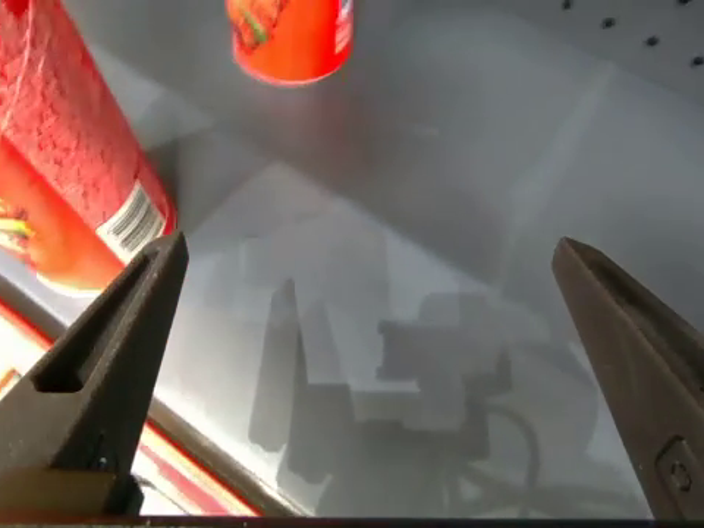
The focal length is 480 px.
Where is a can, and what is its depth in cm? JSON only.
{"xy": [291, 38], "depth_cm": 24.8}
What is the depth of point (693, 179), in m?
0.258
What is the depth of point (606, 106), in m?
0.278
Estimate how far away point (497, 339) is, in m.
0.215
